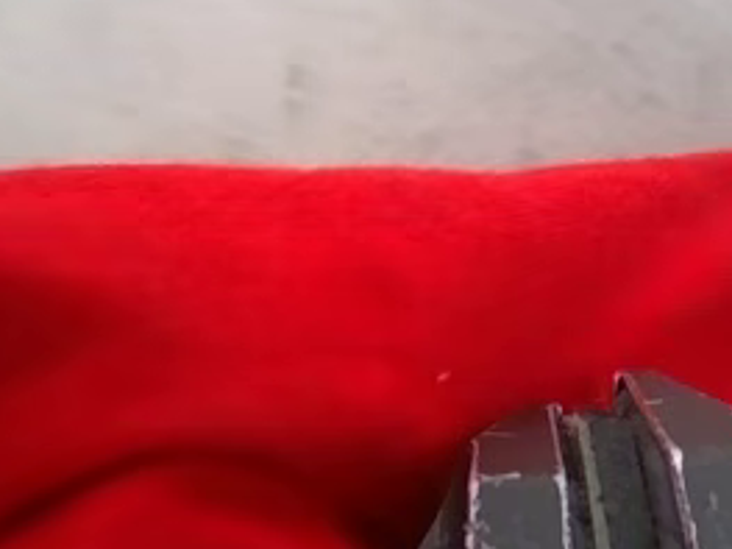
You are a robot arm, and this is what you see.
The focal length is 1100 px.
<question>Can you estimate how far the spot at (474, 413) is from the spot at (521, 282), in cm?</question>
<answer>That's roughly 1.7 centimetres.</answer>
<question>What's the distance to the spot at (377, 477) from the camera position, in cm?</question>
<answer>Estimated at 8.3 centimetres.</answer>
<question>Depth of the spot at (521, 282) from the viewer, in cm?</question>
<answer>Estimated at 10.0 centimetres.</answer>
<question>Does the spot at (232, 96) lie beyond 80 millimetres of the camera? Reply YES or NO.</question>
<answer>YES</answer>
